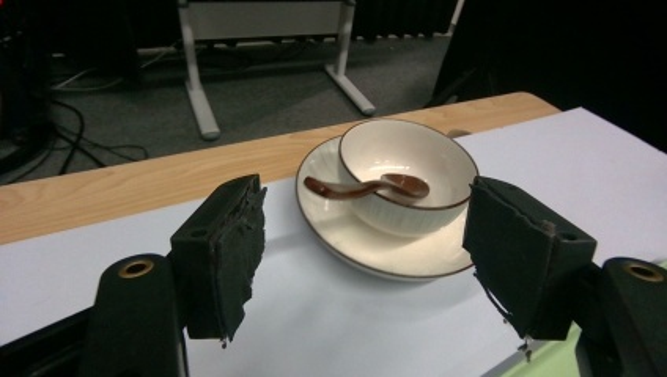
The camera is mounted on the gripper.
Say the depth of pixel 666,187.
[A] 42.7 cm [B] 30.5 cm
A
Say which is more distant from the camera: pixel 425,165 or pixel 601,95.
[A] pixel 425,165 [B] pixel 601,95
B
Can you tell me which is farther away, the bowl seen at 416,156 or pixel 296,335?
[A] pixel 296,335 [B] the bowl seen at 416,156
B
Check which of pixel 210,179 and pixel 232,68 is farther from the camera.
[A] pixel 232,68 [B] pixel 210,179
A
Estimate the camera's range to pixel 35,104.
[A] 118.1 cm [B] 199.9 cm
A
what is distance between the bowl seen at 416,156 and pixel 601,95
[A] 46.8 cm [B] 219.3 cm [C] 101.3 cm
C
